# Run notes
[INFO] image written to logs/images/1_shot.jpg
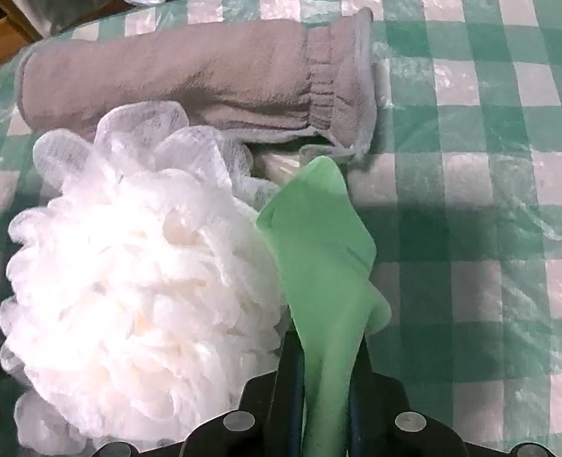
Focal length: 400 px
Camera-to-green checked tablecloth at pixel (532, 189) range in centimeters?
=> 21.0 centimeters
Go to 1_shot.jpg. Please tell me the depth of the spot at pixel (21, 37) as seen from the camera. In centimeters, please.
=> 72.6 centimeters
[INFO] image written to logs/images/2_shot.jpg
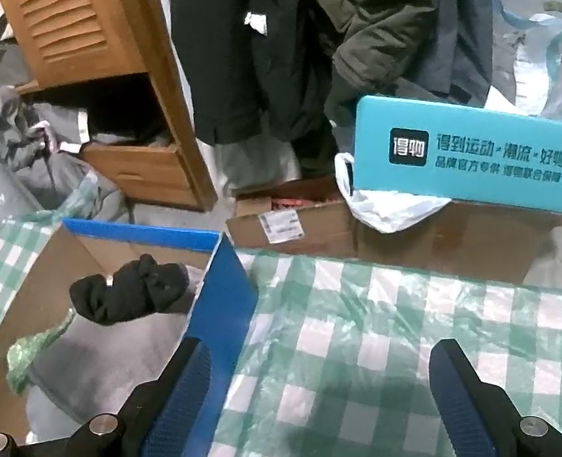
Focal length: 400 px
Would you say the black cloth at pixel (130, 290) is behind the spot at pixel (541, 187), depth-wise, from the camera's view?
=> no
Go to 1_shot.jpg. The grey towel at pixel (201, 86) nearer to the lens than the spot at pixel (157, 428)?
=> no
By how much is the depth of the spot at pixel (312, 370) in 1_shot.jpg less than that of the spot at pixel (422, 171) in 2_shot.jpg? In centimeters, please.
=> 42.6 centimeters
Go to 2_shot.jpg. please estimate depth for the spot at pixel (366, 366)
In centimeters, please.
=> 35.1 centimeters
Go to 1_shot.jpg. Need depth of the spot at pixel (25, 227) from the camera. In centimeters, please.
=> 15.6 centimeters
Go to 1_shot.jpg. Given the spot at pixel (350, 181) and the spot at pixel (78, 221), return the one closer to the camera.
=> the spot at pixel (78, 221)
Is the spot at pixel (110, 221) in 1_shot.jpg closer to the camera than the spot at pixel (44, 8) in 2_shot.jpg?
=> yes
